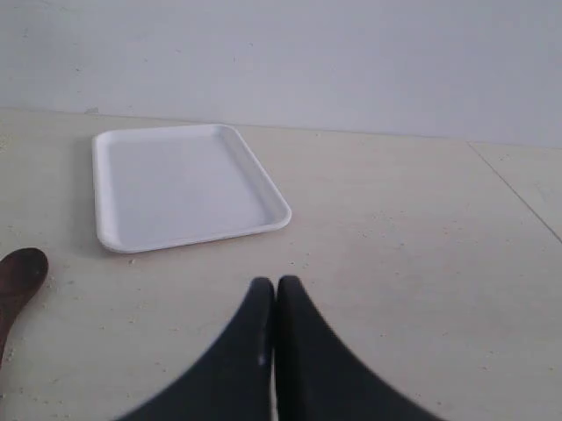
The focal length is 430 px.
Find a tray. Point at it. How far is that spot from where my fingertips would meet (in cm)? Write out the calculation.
Where the fingertips would meet: at (276, 307), depth ≈ 12.0 cm
Tray: at (179, 186), depth ≈ 51.2 cm
Forward = object depth - fingertip depth = 51.2 - 12.0 = 39.2 cm
Right of the fingertips ≈ -11.7 cm
Down from the fingertips ≈ -4.0 cm
Distance = √(forward² + right² + down²) = √(39.2² + (-11.7)² + (-4.0)²) = 41.1 cm
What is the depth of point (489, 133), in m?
0.704
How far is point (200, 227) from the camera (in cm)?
44.8
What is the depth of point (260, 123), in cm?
67.9
